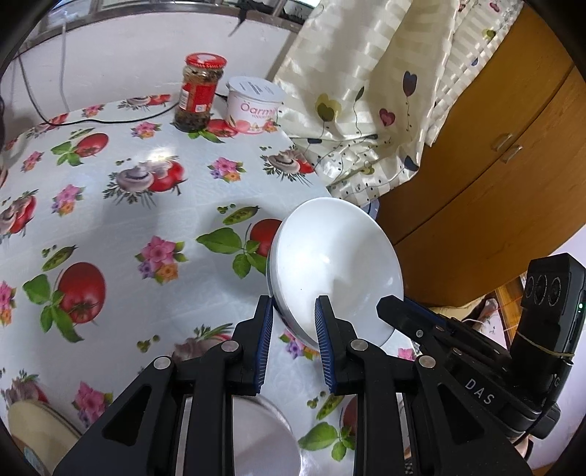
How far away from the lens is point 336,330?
3.47 inches

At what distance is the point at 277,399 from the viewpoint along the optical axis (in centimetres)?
19.0

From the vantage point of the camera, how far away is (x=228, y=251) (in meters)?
0.253

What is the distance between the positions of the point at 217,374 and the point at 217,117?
1.483ft

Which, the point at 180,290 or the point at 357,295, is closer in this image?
the point at 357,295

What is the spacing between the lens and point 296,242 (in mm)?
156

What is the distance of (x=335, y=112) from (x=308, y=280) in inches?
17.56

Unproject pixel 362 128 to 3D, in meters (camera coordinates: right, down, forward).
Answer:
(0.179, -0.294, 0.491)

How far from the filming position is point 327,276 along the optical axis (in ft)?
0.577

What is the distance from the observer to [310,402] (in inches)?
7.85

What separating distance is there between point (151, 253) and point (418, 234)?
3.170 feet

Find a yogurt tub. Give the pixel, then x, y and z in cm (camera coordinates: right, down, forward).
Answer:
(252, 106), at (-6.6, -23.8, 32.8)

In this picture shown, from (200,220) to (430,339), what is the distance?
0.854 feet

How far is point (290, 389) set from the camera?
20.1cm

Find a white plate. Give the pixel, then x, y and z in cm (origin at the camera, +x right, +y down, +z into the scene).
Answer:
(337, 263), at (3.8, 1.5, 18.1)

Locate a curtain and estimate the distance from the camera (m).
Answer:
[366,91], 0.447 m

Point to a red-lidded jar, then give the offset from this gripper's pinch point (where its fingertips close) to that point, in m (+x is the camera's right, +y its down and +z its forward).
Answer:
(197, 93), offset (-0.144, -0.268, 0.135)

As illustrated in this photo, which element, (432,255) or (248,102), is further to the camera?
(432,255)

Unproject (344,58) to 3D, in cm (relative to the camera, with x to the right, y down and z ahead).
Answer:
(11.3, -40.3, 34.9)

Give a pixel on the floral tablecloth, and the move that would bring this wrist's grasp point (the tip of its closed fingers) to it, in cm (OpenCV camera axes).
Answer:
(109, 204), offset (-22.7, -8.6, 8.0)

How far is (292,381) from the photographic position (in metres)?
0.206

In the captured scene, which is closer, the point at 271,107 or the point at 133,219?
the point at 133,219
